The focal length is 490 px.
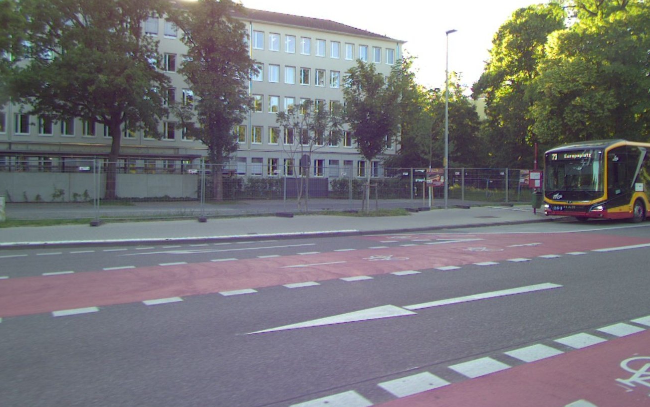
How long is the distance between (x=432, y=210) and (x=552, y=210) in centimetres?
478

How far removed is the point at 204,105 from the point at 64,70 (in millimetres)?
8847

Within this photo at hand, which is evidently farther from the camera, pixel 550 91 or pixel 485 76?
pixel 485 76

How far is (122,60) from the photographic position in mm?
30115

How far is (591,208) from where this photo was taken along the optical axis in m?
19.4

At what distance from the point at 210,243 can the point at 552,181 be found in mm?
15724

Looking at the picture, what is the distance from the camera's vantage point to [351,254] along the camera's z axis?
9.93 metres

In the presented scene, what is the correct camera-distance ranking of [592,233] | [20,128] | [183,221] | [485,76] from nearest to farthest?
[592,233] < [183,221] < [20,128] < [485,76]

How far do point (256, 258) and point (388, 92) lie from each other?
1326cm

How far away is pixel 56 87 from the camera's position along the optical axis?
32.0 m

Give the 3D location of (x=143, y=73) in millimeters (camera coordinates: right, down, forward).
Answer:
(-12663, -8651, 33378)

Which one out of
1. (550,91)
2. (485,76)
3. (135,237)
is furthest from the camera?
(485,76)

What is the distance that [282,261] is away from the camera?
8.97 metres

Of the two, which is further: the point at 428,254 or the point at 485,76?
the point at 485,76

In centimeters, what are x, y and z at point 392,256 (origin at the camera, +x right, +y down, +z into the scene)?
(129, 97, 966)

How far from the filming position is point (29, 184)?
1354 inches

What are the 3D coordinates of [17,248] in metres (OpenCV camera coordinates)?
(-7.07, 0.99, 11.15)

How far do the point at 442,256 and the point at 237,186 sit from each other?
33.1 metres

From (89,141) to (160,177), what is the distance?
1152 cm

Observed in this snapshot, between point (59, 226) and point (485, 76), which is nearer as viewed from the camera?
point (59, 226)

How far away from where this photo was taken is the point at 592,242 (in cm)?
1198

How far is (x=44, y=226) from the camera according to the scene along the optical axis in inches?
558

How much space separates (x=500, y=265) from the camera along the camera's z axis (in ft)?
28.4
